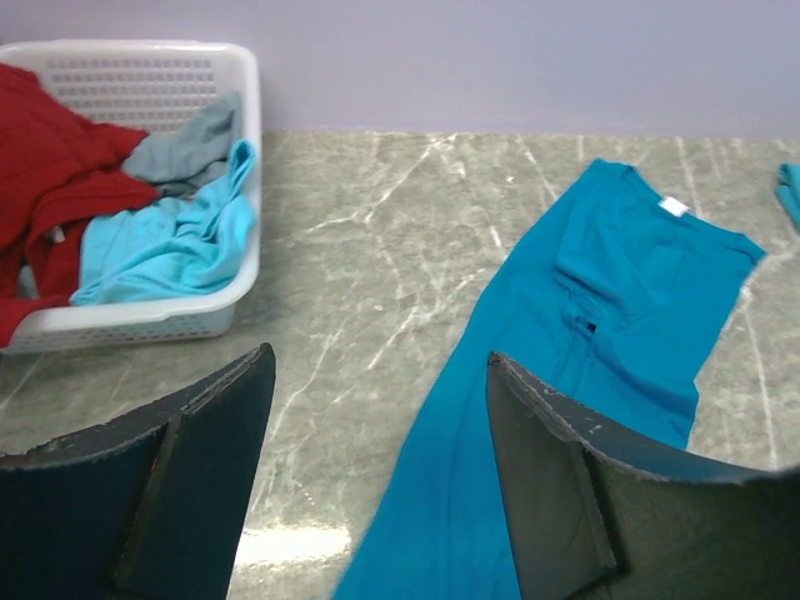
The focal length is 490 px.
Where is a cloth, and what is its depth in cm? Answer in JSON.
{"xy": [173, 249], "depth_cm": 35.6}
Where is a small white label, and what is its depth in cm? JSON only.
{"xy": [670, 205], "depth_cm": 59.5}
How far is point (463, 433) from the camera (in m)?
0.412
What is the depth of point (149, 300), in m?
0.339
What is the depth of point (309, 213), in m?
0.542
